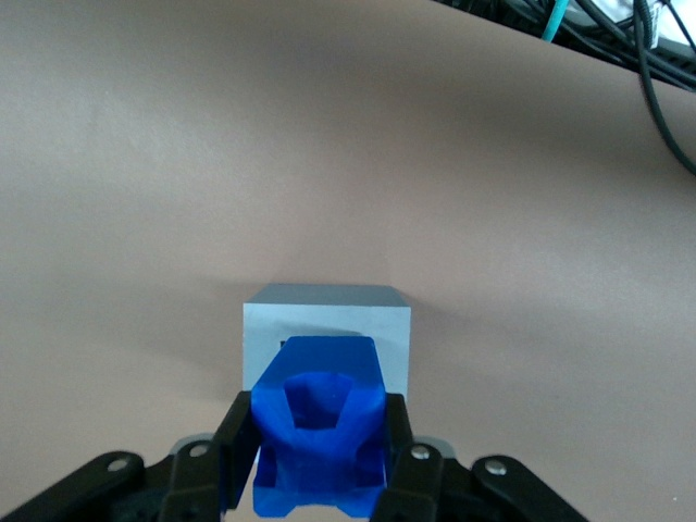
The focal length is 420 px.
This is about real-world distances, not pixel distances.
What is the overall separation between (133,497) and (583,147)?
1.097 feet

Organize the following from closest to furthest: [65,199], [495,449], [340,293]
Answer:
[340,293] < [65,199] < [495,449]

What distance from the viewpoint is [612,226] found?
0.311 m

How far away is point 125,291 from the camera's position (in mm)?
295

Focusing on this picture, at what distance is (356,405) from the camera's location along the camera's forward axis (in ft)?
0.449

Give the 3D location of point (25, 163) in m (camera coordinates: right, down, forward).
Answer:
(-0.225, -0.067, 0.285)

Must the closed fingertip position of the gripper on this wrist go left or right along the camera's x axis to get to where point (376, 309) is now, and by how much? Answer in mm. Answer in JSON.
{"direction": "right", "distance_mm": 23}

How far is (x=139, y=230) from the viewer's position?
0.293 meters

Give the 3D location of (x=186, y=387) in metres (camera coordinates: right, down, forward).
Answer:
(-0.121, 0.092, 0.303)

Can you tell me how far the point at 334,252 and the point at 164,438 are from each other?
184mm

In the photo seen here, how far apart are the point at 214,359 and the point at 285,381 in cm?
17.8

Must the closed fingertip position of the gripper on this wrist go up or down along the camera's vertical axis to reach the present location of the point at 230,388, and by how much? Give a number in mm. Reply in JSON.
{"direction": "down", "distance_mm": 39}

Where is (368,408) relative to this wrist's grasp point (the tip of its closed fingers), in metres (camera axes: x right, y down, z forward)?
(0.015, -0.005, -0.018)

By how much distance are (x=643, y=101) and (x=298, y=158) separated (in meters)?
0.257

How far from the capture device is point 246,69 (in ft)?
0.947

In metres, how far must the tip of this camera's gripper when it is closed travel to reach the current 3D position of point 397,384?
0.084

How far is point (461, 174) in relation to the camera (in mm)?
302

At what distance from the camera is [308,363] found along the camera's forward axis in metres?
0.165

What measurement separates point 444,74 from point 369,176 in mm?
90

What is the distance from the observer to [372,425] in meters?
0.136

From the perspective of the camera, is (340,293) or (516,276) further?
(516,276)

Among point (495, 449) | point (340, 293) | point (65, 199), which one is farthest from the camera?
point (495, 449)

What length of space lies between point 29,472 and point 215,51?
328mm

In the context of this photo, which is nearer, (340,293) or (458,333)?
(340,293)

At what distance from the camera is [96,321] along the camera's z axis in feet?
0.970

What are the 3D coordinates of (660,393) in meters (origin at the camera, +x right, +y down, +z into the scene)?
(0.239, 0.102, 0.322)

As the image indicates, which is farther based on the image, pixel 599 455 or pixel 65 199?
pixel 599 455
